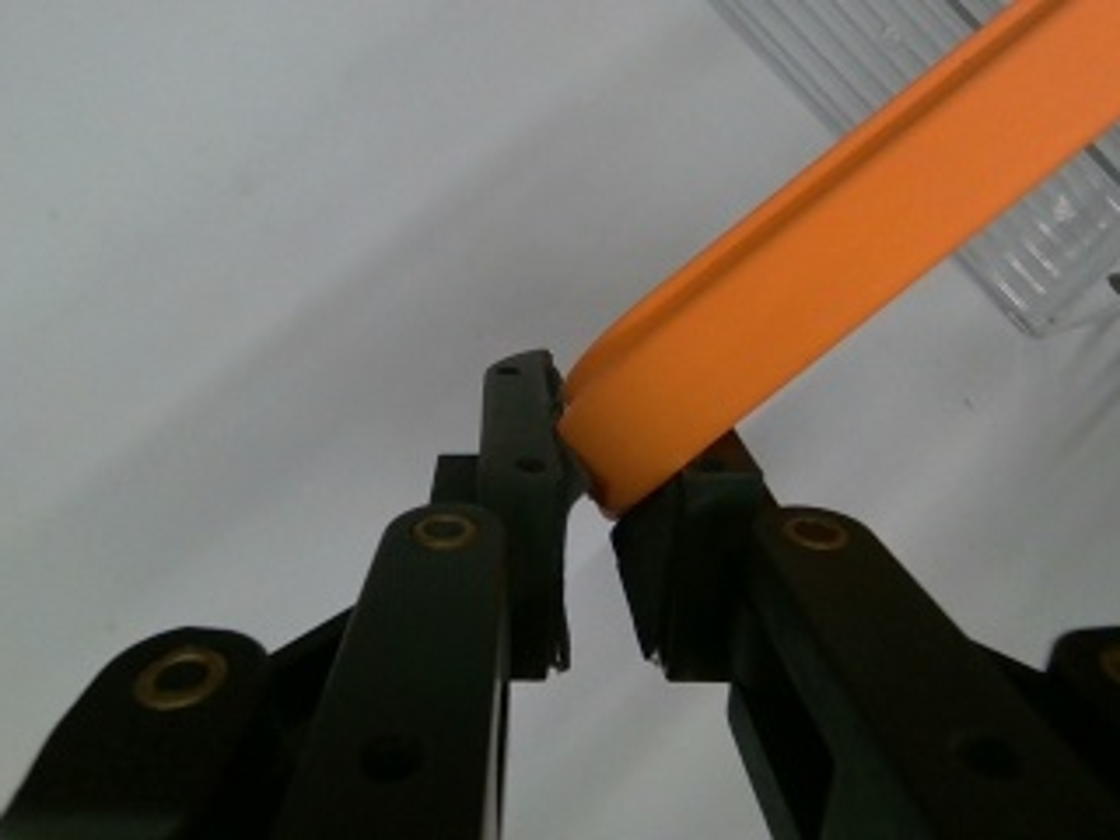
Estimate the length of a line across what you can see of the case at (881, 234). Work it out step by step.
Real size ≈ 1.7 cm
Edge pixels: (820, 157), (916, 278)
Size in the image = sqrt((916 - 820)^2 + (278 - 157)^2) = 154 px
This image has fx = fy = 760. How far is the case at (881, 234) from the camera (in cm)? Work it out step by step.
Distance = focal length * real size / size in the image = 760 * 1.7 / 154 = 8.4 cm
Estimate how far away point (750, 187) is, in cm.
28.7
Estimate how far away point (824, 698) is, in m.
0.061
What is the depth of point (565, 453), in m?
0.092
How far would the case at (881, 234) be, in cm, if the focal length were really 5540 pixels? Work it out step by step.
Distance = focal length * real size / size in the image = 5540 * 1.7 / 154 = 61.2 cm
